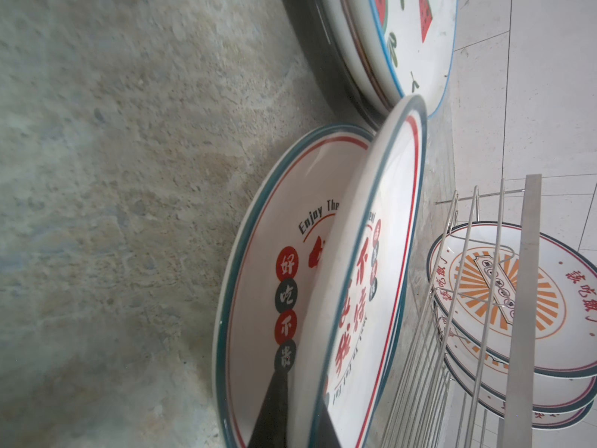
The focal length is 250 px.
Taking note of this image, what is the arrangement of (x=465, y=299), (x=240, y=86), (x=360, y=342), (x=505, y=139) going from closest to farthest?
(x=240, y=86)
(x=360, y=342)
(x=465, y=299)
(x=505, y=139)

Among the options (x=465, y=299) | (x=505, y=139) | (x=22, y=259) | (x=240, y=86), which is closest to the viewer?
(x=22, y=259)

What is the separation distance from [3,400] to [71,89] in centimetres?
8.0

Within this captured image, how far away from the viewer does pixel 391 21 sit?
15.9cm

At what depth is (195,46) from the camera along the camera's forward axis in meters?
0.098

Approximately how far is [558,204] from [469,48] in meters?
0.319

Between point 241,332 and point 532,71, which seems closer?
point 241,332

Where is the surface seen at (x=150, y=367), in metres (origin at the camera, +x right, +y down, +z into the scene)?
(-0.054, 0.049, 0.087)

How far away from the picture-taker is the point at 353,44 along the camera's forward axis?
0.123 m

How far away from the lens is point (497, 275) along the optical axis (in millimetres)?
307

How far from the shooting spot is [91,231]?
0.074 metres

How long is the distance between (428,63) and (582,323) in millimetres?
290

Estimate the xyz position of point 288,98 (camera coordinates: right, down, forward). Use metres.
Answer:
(-0.006, -0.062, 0.137)

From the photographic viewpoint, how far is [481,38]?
40.6 cm

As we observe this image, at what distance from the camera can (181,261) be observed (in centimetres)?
9.5

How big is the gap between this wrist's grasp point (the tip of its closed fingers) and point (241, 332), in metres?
0.026

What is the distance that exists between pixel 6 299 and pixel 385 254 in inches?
8.11

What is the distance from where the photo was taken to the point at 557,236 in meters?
0.521

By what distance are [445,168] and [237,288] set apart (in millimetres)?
449

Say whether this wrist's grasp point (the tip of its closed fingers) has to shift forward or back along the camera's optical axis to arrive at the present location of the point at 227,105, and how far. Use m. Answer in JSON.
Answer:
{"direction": "forward", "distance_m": 0.018}

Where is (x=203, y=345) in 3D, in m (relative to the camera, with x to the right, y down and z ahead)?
(-0.041, 0.049, 0.102)

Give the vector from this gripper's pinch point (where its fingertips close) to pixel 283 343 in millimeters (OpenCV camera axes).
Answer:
(-4, 3, 37)

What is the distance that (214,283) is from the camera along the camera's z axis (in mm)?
106

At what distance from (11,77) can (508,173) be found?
64.5cm

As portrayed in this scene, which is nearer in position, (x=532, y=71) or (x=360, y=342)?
(x=360, y=342)

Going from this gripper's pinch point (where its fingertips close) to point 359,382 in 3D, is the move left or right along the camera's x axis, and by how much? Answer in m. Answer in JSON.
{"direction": "right", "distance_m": 0.050}

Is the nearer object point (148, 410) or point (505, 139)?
point (148, 410)
